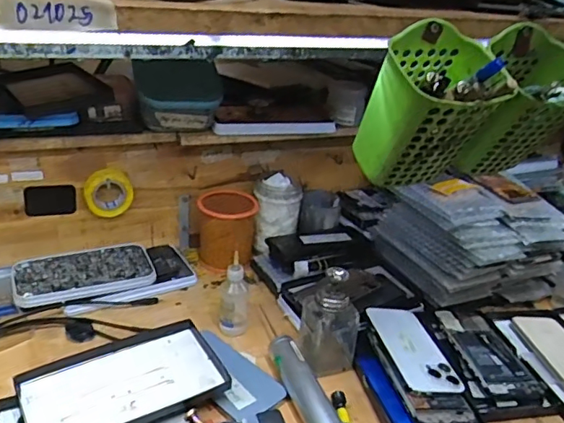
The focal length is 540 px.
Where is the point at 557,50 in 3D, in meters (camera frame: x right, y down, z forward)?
(0.252, -0.147, 0.493)

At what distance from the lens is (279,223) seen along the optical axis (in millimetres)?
838

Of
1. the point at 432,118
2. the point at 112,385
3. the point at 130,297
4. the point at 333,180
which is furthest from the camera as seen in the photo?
the point at 333,180

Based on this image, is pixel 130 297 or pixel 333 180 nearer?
pixel 130 297

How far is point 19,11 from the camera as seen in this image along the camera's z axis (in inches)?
13.05

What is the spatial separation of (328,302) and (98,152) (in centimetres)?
38.5

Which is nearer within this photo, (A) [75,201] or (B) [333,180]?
(A) [75,201]

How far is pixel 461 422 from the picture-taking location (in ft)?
1.829

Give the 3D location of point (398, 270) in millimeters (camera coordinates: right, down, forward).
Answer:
(177, 89, 816)

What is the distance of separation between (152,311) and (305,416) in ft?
0.874

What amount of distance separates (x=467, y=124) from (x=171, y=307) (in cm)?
45.7

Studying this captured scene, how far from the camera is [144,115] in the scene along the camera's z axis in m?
0.696

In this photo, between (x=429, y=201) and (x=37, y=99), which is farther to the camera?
(x=429, y=201)

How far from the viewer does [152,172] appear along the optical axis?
2.573 ft

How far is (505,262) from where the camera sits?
724 millimetres

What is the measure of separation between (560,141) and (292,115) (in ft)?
2.130

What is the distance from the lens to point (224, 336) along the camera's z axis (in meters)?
0.677

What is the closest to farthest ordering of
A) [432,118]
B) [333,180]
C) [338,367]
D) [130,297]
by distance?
[432,118], [338,367], [130,297], [333,180]

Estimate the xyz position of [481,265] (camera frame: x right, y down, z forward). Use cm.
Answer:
(25.9, 7.1, 70.2)

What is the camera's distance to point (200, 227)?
2.759ft

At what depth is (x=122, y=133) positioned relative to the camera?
0.697 metres

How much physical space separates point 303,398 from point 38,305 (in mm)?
359

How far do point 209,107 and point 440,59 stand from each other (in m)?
0.316
